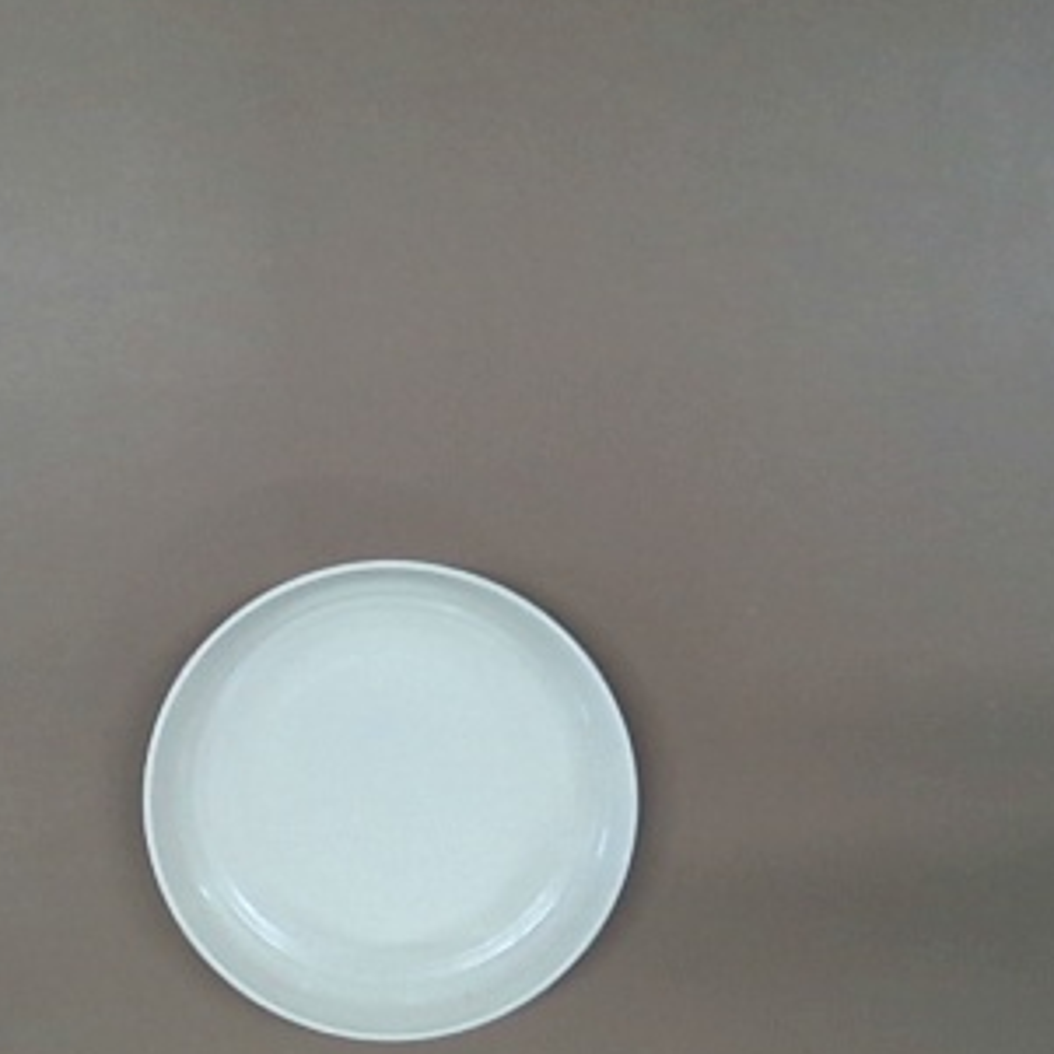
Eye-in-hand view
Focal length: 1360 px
The span of the plate at column 393, row 782 from edge to edge is 20 cm.
In camera coordinates, the plate at column 393, row 782 has a depth of 56 cm.
